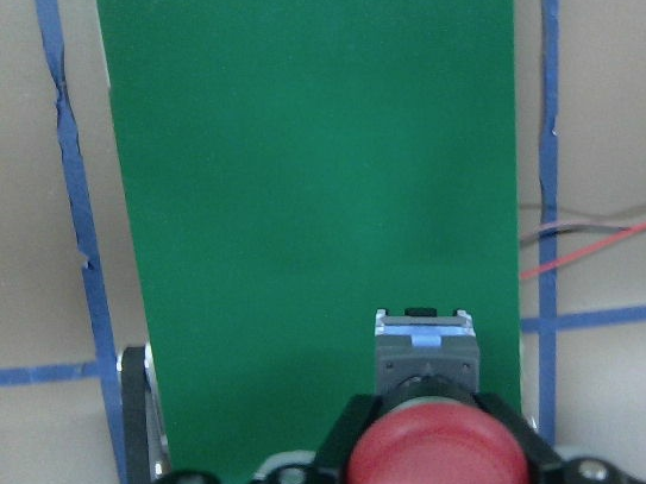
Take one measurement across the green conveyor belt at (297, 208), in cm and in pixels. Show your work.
Actual span ≈ 14.6 cm
Edge pixels: (130, 212), (516, 204)
Span in pixels = sqrt((516 - 130)^2 + (212 - 204)^2) = 386 px
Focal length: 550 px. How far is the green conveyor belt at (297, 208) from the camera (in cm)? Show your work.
Depth = focal length * actual span / span in pixels = 550 * 14.6 / 386 = 20.8 cm
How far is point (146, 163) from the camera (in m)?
0.201
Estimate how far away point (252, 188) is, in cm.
20.7
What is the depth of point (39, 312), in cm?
28.0
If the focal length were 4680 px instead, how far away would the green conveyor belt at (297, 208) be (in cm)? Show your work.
Depth = focal length * actual span / span in pixels = 4680 * 14.6 / 386 = 177.0 cm
